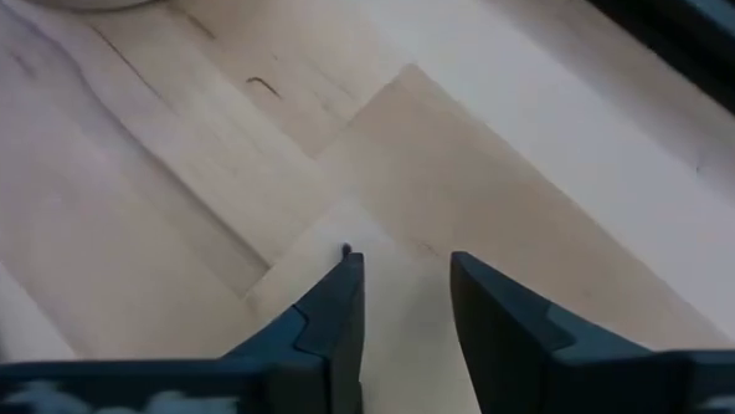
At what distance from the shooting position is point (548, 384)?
2.35 inches

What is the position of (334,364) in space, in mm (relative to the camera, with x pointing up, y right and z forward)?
(-24, -5, 61)

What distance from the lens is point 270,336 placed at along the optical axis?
6.4 cm

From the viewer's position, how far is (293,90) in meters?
0.126

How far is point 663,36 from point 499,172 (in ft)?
0.208

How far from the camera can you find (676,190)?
0.375 feet

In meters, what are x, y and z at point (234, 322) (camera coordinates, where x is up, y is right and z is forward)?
(-0.033, -0.038, 0.117)

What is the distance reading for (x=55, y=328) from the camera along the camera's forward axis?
0.120 meters

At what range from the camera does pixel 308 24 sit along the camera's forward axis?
0.129 metres

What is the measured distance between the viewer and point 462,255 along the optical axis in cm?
10.2

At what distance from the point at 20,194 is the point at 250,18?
9.1 centimetres

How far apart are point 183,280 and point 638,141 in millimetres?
141

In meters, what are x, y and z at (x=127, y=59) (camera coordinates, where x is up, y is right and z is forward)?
(0.048, -0.078, 0.132)

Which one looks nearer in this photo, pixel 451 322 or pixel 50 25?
pixel 451 322

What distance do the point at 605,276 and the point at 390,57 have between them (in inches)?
3.56

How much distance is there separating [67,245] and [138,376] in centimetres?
11.5

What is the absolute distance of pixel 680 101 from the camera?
118 mm

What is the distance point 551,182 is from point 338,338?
0.084 m

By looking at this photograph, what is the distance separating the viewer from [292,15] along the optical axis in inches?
5.12
